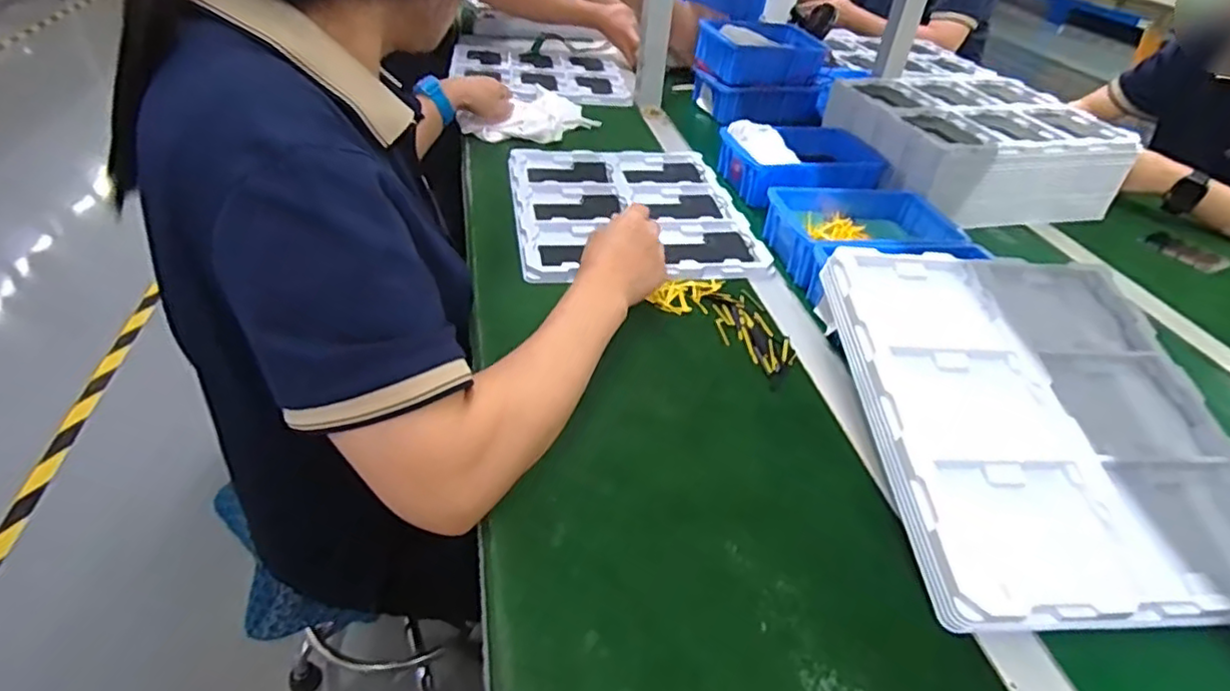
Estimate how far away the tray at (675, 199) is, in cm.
84.1
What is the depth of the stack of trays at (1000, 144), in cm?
99.3
